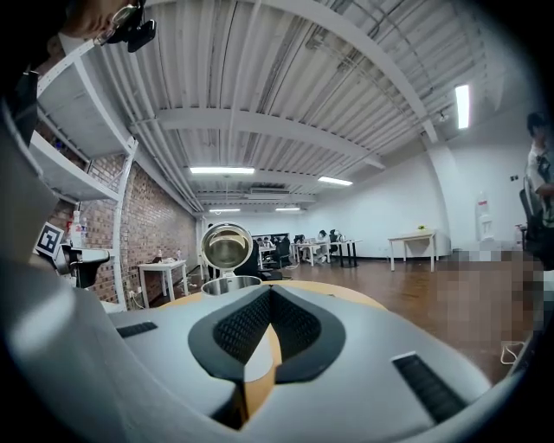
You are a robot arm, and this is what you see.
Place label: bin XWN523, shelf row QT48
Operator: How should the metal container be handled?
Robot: Grip gently, keep upright, avoid bumping the lid.
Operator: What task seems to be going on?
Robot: The gripper seems to be reaching towards a shiny metal container with its round lid open on a table.
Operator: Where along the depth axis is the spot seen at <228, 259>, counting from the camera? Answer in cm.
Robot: 31
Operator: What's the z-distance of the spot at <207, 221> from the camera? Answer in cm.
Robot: 467
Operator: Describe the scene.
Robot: A gripper with dark textured jaws is in front of a round, light wood-coloured table with an open metal container on it. Behind it is a large room with a brown floor, a brick wall on the left, white walls, and several desks and chairs. Long lights hang from a white ribbed ceiling, and a person is partly visible at the right edge.
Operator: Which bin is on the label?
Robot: The label gives the bin as XWN523.
